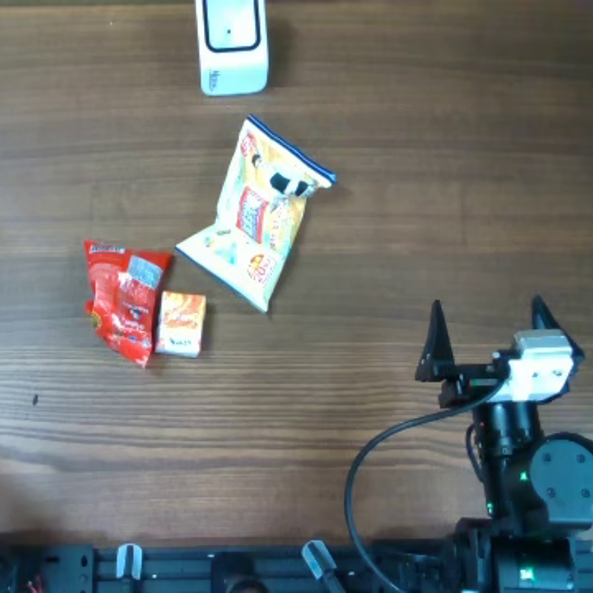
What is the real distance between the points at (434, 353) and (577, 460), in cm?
15.2
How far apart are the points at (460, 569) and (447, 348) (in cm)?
20.8
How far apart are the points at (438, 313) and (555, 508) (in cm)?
21.3
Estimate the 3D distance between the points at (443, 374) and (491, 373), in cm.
4.2
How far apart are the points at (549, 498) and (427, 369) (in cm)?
16.2
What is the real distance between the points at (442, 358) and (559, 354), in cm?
11.1
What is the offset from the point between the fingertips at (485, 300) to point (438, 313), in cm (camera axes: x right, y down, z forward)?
-5.1, 1.3, -1.7
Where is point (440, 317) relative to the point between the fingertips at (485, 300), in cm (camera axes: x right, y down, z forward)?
-5.0, 1.6, -2.0
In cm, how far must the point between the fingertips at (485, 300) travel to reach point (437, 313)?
5.7
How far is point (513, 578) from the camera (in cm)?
62.5
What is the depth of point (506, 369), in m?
0.683
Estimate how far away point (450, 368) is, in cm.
68.5
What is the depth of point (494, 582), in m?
0.636
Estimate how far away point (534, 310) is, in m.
0.740
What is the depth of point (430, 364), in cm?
69.2
